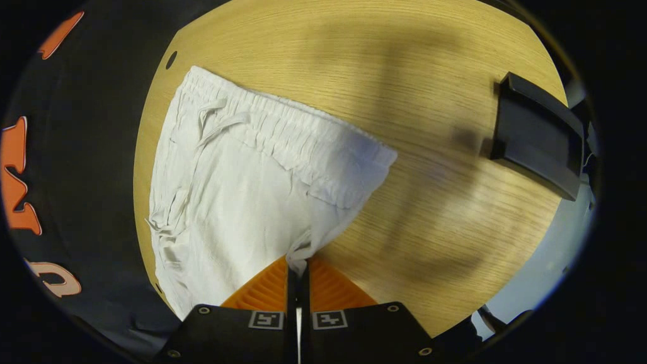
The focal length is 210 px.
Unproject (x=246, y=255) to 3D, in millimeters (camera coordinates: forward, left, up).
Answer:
(162, 67, -77)

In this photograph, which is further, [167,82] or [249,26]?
[167,82]

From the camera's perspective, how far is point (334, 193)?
0.416ft

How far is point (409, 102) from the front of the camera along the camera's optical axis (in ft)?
0.357

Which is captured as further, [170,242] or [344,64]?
[170,242]

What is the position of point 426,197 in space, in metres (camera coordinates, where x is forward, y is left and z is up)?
(0.109, -0.061, -0.011)

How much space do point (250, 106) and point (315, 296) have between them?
0.554 feet

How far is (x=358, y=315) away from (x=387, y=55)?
6.69 inches

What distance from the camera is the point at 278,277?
0.107 metres

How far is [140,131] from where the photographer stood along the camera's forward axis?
0.357 m

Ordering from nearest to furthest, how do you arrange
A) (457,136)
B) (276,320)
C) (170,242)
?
(276,320) < (457,136) < (170,242)

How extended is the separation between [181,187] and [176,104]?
14.3 centimetres

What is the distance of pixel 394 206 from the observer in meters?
0.117

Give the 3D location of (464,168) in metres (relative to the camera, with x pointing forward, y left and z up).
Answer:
(0.097, -0.083, 0.007)

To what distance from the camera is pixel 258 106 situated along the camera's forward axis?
15.2 cm

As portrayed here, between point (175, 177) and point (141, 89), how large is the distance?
0.421 meters

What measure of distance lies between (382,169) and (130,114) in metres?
0.629

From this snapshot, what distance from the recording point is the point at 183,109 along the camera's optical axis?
21.2cm

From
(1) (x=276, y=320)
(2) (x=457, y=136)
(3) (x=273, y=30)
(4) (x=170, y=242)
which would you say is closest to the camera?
(1) (x=276, y=320)

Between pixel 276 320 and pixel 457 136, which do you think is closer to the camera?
pixel 276 320

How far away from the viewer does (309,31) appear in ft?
0.443

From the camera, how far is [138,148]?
14.27 inches

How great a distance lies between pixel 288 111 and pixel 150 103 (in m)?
0.472
